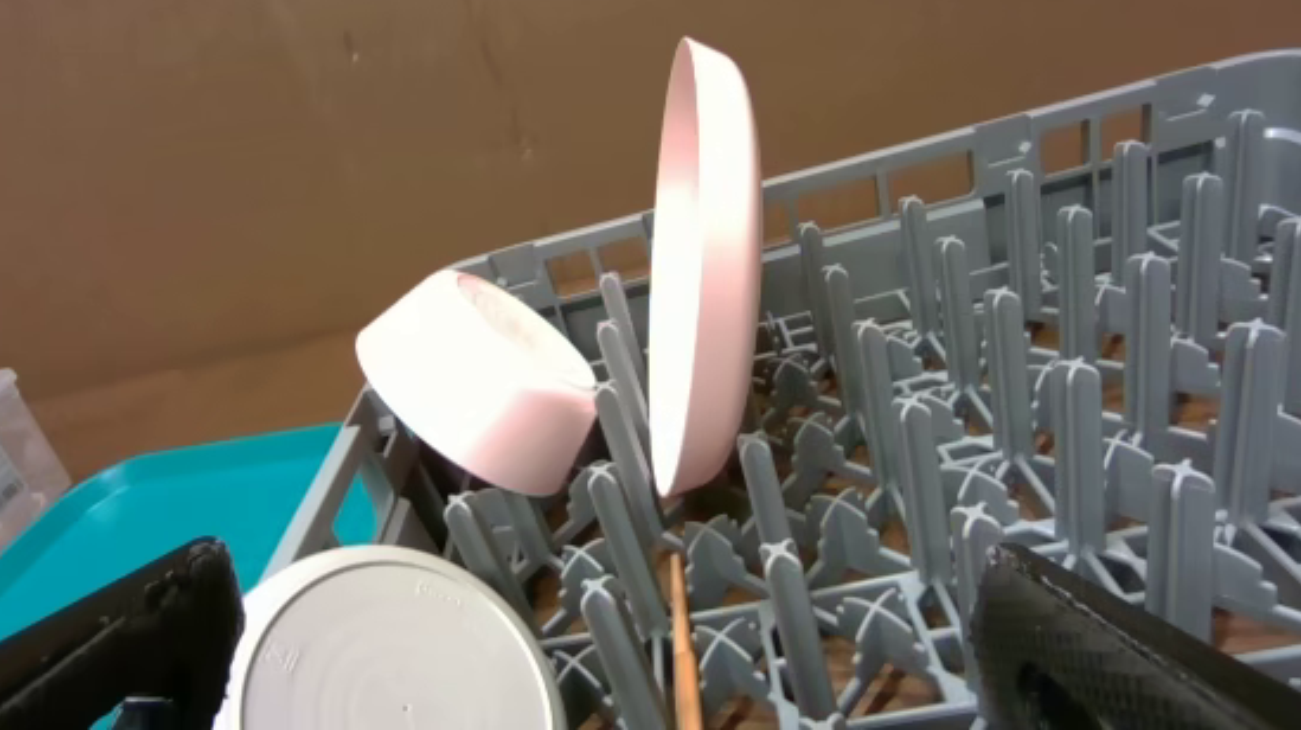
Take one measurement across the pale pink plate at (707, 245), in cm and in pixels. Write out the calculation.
Actual size ≈ 15.3 cm
Opposite edges: (697, 483), (715, 50)
Apparent size = √((715 − 697)² + (483 − 50)²) = 433 px
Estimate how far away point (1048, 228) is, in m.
0.429
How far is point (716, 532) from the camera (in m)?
0.309
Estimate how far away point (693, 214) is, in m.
0.370
